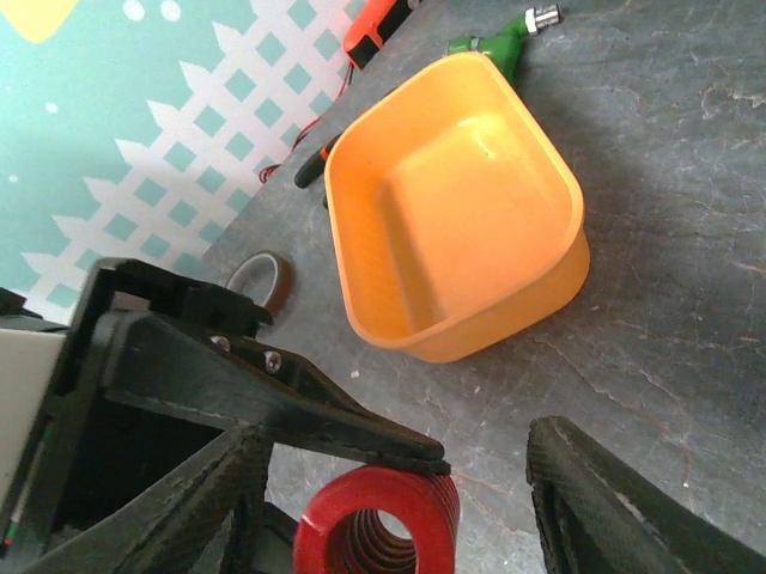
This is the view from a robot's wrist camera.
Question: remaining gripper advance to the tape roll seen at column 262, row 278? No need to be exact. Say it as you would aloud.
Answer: thirty-seven centimetres

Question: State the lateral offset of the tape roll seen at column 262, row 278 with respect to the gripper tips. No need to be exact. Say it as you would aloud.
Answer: left thirteen centimetres

